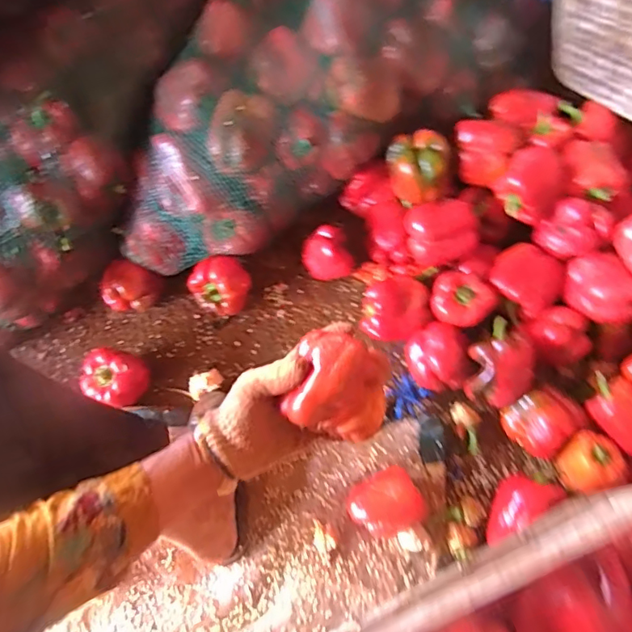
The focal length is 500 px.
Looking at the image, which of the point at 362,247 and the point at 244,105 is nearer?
the point at 244,105

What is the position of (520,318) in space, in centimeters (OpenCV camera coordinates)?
(31.1, 0.5, 74.8)

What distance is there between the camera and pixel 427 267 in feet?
2.68

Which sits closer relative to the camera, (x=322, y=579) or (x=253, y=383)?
(x=253, y=383)

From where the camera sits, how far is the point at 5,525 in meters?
0.36

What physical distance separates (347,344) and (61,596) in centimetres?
27.2

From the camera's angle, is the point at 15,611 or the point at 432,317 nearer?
the point at 15,611

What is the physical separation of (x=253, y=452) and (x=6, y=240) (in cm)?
50.9

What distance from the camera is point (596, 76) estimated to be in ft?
2.57

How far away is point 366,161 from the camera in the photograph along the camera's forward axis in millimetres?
845

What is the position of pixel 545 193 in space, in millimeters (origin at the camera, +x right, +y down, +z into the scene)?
(336, -178, 726)

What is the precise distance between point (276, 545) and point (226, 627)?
121 millimetres

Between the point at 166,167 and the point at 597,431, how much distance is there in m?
0.71

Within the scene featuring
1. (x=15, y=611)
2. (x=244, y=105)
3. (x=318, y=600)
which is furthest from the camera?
(x=244, y=105)

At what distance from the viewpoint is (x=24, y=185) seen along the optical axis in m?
0.72

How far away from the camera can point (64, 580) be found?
1.159 feet

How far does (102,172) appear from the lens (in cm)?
75.6

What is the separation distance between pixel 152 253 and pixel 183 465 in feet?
1.53

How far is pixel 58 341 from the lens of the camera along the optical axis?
0.87 m

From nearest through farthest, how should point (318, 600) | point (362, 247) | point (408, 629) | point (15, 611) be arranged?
point (15, 611), point (408, 629), point (318, 600), point (362, 247)

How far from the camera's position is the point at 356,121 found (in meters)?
0.77

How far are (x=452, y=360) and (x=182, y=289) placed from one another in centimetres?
46.0

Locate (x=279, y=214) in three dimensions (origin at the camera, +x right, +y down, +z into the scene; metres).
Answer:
(-0.061, -0.171, 0.869)
